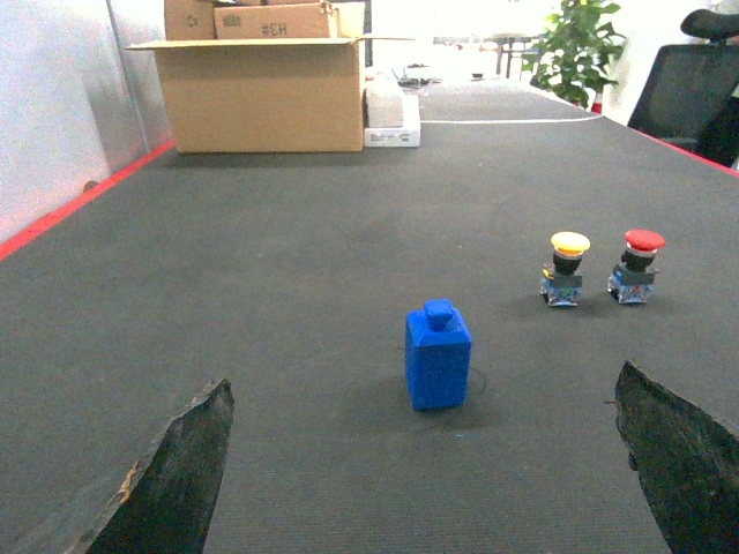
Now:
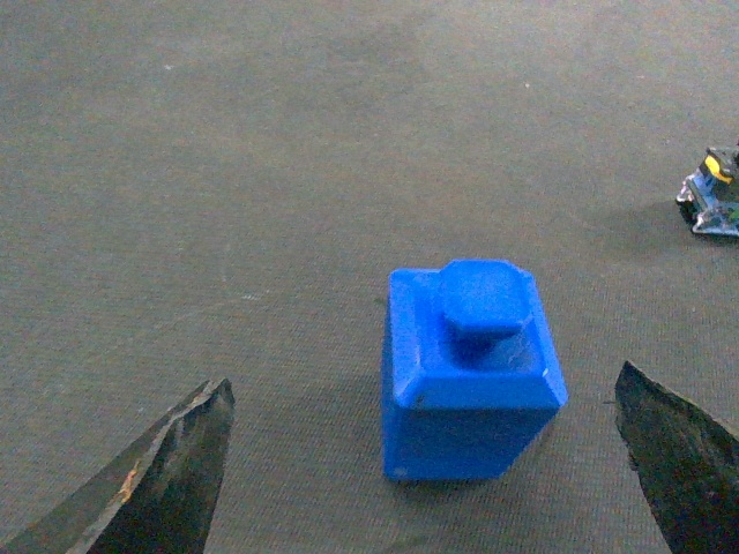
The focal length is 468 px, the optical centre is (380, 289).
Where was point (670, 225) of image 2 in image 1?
[538, 304]
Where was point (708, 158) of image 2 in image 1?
[543, 270]
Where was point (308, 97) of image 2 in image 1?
[340, 263]
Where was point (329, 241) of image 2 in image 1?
[369, 327]
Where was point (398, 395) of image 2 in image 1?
[416, 344]
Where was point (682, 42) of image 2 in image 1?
[549, 215]
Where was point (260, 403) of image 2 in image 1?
[352, 389]
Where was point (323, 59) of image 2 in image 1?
[344, 243]
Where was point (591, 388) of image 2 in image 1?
[501, 370]
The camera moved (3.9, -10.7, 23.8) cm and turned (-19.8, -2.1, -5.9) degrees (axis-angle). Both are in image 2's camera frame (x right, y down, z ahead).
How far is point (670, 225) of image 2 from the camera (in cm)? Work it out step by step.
In image 1: (538, 304)
Lens distortion: small
Corrected for the turn = (538, 304) rotated by (19.8, 2.1, 5.9) degrees = (571, 155)
Disparity in x = 571 − 670 = -99 px
Pixels from centre = 571 − 380 = 191 px
Depth = (focal length × move right − pixels from centre × move ahead) / disparity = (468 × 3.9 − 191 × 23.8) / (-99) = (1825.2 − 4545.8) / (-99) = -2720.6 / (-99) = 27.5 cm
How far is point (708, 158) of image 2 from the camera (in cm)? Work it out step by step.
In image 1: (543, 270)
Lens distortion: small
Corrected for the turn = (543, 270) rotated by (19.8, 2.1, 5.9) degrees = (585, 118)
Disparity in x = 585 − 708 = -123 px
Pixels from centre = 585 − 380 = 205 px
Depth = (focal length × move right − pixels from centre × move ahead) / disparity = (468 × 3.9 − 205 × 23.8) / (-123) = (1825.2 − 4879) / (-123) = -3053.8 / (-123) = 24.8 cm
